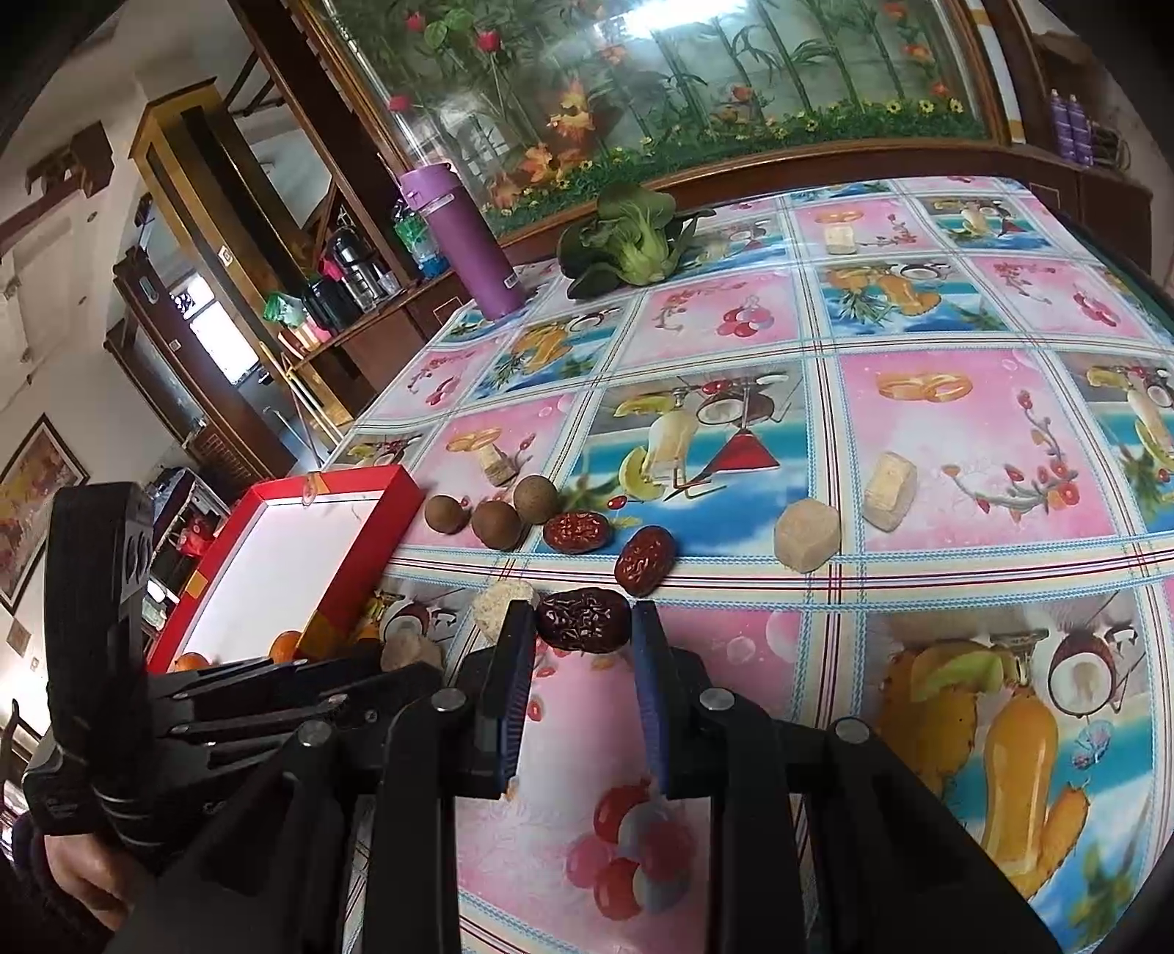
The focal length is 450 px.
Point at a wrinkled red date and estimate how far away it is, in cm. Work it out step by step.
Pixel: (646, 561)
Edge pixels: (626, 543), (665, 576)
Apparent span = √((665 − 626)² + (576 − 543)²) = 51 px
Actual span ≈ 1.9 cm
Depth = focal length × actual span / apparent span = 450 × 1.9 / 51 = 16.8 cm
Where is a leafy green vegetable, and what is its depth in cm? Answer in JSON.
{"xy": [637, 240], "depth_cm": 35.9}
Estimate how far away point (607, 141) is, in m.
1.029
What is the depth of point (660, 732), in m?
0.072
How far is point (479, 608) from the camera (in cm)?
18.0
